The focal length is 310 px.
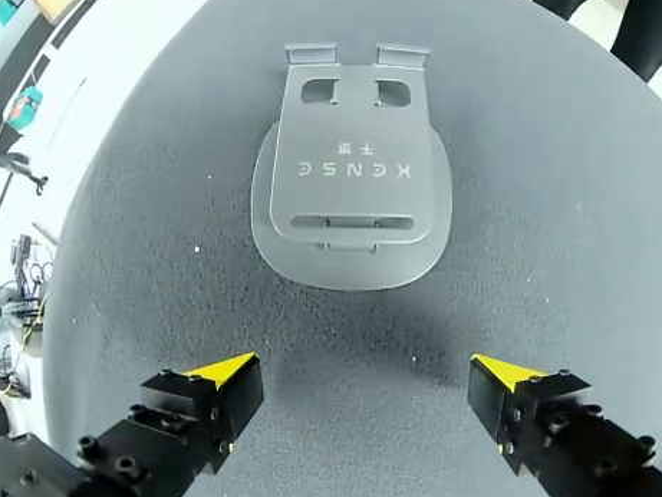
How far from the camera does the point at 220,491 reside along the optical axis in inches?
4.23

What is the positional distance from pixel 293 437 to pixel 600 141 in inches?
8.97

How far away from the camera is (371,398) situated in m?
0.111

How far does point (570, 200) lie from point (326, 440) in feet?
0.529

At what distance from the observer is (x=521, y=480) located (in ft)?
0.319

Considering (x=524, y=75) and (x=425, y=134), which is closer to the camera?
(x=425, y=134)

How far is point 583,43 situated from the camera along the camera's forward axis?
5.05 inches

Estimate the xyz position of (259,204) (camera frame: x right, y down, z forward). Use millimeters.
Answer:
(-30, -18, 123)

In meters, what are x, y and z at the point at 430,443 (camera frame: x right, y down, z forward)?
(0.040, 0.084, 0.106)

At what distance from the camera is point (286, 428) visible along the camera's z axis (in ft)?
0.364

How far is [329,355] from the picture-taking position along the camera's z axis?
0.374ft

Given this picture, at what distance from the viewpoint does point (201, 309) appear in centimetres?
12.0

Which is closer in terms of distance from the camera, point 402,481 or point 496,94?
point 402,481

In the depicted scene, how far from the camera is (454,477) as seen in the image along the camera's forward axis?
0.102 metres

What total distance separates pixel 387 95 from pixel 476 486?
7.30 inches

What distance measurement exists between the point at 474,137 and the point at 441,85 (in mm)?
32

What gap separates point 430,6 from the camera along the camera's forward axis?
0.136m

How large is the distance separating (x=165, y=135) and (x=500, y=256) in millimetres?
171

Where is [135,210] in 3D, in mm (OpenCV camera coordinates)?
(-98, -19, 128)

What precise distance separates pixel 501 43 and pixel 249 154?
15.9 centimetres

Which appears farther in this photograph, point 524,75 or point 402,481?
point 524,75
